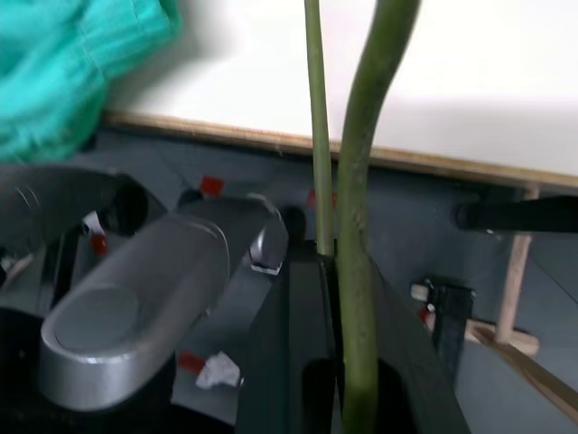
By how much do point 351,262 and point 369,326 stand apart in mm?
12

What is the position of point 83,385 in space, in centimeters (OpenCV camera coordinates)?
(-12.8, 10.7, 22.5)

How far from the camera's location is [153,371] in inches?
9.70

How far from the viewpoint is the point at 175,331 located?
26.0 centimetres

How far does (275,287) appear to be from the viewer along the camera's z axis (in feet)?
0.243

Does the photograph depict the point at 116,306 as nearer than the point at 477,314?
Yes

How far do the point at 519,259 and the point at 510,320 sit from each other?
0.419 ft

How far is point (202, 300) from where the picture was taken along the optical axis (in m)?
0.293

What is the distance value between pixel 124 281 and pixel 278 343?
22.4 cm

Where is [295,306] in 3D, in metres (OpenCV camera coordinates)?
(0.002, 0.017, 0.068)

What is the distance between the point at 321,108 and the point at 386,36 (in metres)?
0.028

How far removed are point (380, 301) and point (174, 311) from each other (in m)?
0.221

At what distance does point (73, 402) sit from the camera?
22.9 centimetres

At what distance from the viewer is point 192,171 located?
36.31 inches

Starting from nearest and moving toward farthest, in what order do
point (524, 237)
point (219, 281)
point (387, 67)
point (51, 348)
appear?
point (387, 67)
point (51, 348)
point (219, 281)
point (524, 237)

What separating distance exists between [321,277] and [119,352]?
0.203m

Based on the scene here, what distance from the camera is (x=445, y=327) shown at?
717 mm

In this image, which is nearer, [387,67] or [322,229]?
[387,67]

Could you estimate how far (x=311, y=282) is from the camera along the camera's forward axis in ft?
0.240

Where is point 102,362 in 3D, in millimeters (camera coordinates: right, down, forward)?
(-114, 91, 223)

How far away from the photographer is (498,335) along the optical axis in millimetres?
699

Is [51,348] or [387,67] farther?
[51,348]

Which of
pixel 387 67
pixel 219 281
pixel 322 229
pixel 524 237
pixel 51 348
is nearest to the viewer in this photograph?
pixel 387 67
